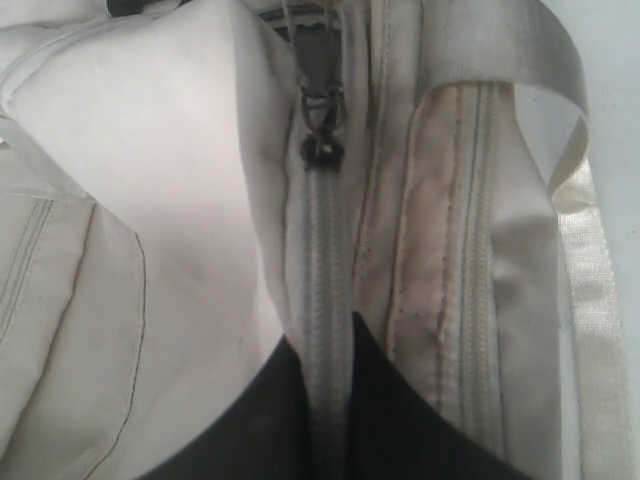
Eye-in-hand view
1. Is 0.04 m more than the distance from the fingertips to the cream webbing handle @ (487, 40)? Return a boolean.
False
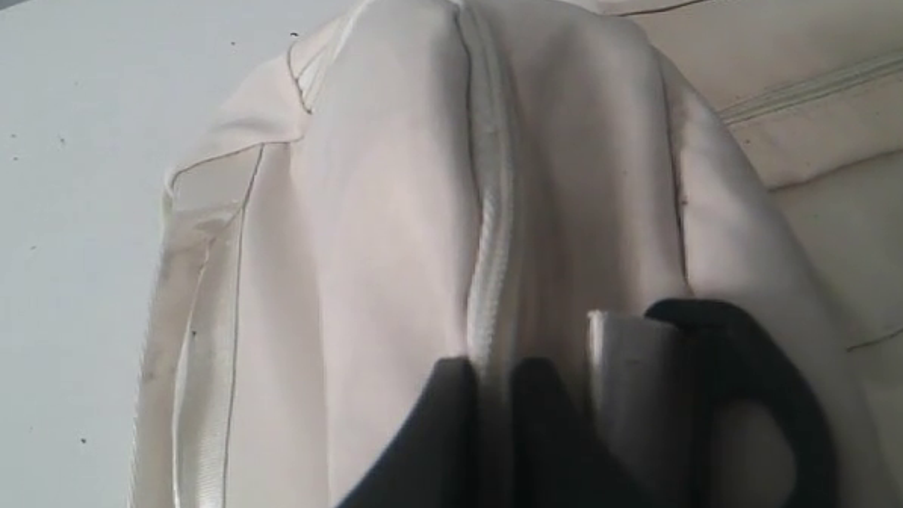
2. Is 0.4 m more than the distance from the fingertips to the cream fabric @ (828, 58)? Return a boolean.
True
